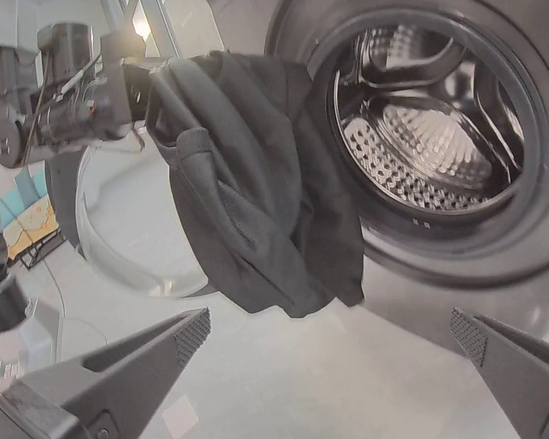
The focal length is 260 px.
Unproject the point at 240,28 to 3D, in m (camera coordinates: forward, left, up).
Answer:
(0.328, 0.064, 0.286)

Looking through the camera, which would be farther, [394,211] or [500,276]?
[394,211]

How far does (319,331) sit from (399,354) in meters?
0.207

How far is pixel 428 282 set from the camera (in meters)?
0.355

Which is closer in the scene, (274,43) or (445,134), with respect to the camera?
(274,43)

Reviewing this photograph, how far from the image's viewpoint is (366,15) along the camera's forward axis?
0.186 metres

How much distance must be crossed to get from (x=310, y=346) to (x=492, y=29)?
2.248 feet

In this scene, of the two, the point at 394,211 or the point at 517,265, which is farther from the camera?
the point at 394,211

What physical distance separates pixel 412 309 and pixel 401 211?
0.667 ft

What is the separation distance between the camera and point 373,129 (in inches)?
22.29

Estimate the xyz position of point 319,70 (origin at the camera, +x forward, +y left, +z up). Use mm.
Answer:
(283, -52, 185)

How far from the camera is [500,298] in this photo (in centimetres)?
25.6

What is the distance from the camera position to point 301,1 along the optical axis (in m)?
0.229

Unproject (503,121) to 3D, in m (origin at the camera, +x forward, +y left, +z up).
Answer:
(0.330, -0.419, 0.172)

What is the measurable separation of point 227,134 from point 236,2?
0.268m

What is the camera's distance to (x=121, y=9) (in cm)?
247.4

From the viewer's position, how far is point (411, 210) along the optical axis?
1.268 ft

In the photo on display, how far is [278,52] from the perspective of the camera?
1.016 ft

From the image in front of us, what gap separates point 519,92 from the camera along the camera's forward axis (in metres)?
0.126

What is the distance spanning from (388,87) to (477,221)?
1.260ft

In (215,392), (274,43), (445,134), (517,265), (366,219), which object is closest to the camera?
(517,265)

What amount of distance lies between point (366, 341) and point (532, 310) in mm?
391

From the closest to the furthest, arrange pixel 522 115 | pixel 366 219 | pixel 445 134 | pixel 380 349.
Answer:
1. pixel 522 115
2. pixel 366 219
3. pixel 445 134
4. pixel 380 349
